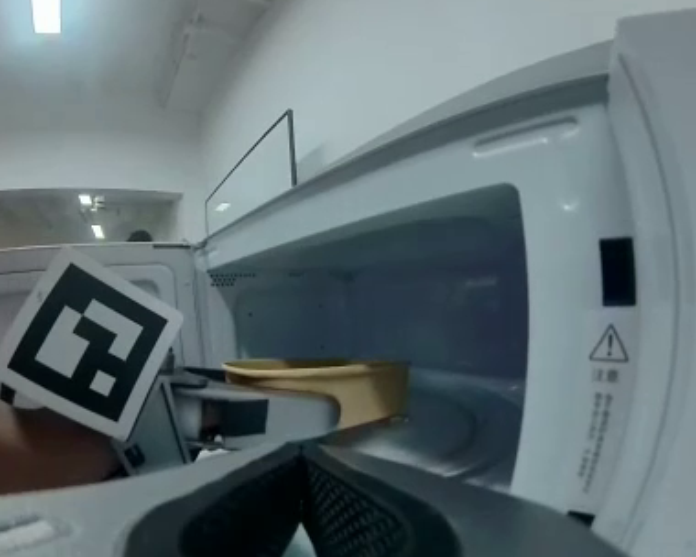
Which lies at the greater depth: the container seen at (319,383) or pixel (63,354)?
It's the container seen at (319,383).
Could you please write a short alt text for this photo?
A gripper's view of a yellowish container in an open white microwave.
Find the distance between pixel (266,87) and the camera. Answer in inches. No need to be exact.
Roughly 61 in from the viewpoint.
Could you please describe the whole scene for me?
An open white microwave fills much of the view, with a tan-yellow container at its opening and a warning label on its front frame. Dark textured gripper fingers are at the bottom, and on the left is another grey device carrying a black-and-white square marker. Behind them is a plain room with pale walls and bright ceiling lights.
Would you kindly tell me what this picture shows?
It shows a wide-angle view from a gripper's camera facing an open white microwave, with a yellowish container at its opening and a black-and-white square marker on the left.
